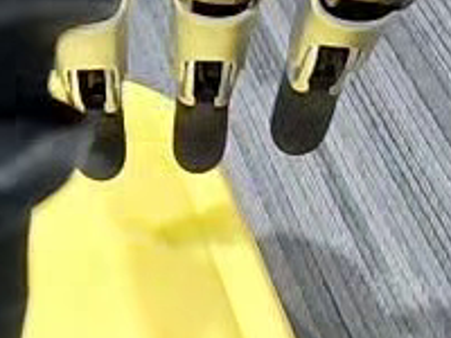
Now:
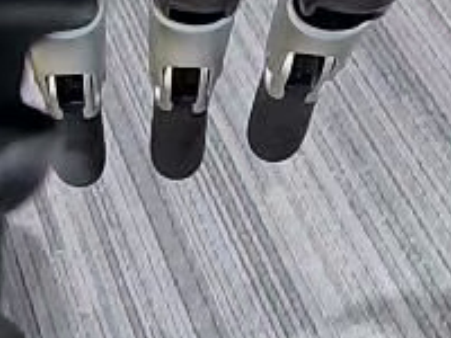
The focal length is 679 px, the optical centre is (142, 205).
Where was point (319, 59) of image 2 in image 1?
on the gripper
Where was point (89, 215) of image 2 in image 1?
[412, 231]
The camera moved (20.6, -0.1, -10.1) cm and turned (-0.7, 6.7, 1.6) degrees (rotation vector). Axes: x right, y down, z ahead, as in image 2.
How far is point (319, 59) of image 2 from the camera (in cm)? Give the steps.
In image 1: it moves with the camera, so can't triangulate
Depth by eye ~ 13.9 cm
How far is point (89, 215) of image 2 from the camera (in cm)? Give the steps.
In image 1: (412, 231)
Lens distortion: small
Without the rotation = (412, 231) rotated by (0.7, -6.7, -1.6) degrees = (324, 216)
Parallax in x = 324 - 89 = 235 px
Pixels from centre = 324 - 142 = 182 px
Depth = (focal length * move right - pixels from centre * move ahead) / parallax = (679 * 20.6 - 182 * (-10.1)) / 235 = (13987.4 - (-1838.2)) / 235 = 15825.6 / 235 = 67.3 cm
